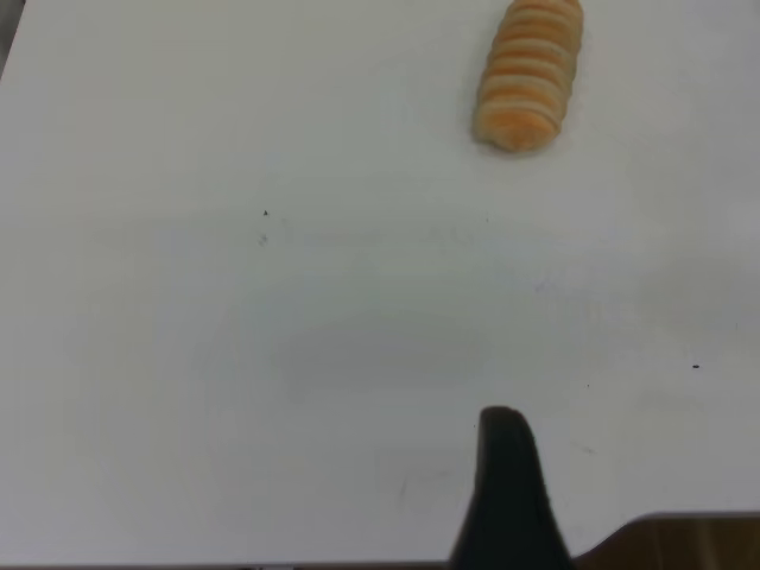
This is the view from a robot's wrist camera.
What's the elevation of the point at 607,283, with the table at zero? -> Its height is 0 inches.
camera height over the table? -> It's 17 inches up.
